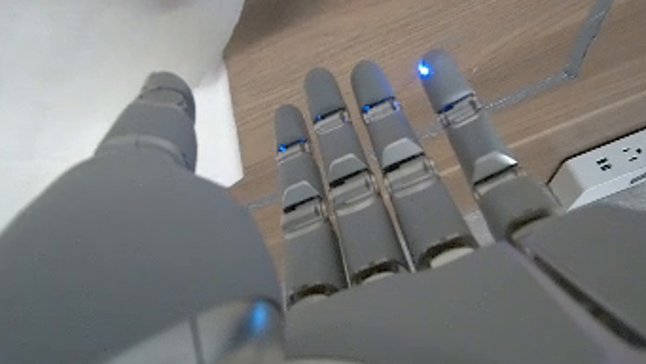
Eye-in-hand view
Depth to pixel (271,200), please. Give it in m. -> 0.414 metres
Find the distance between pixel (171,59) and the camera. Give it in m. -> 0.227 metres
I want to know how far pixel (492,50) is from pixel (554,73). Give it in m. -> 0.096 metres
